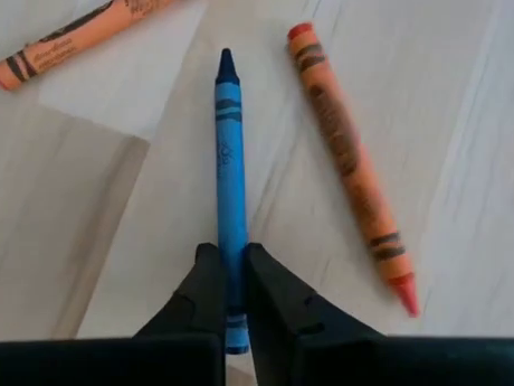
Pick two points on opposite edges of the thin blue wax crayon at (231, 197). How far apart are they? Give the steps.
Physical span: about 8.7 cm
Edge pixels: (228, 49), (235, 353)
Apparent span = sqrt((235 - 228)^2 + (353 - 49)^2) = 304 px
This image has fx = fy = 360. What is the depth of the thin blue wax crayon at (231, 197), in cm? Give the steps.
Distance from the camera = focal length * physical span / apparent span = 360 * 8.7 / 304 = 10.3 cm
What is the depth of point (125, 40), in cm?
11.4
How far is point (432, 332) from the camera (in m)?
0.099
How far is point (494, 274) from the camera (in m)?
0.099
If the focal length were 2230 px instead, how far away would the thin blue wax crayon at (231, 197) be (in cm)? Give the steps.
Distance from the camera = focal length * physical span / apparent span = 2230 * 8.7 / 304 = 63.8 cm
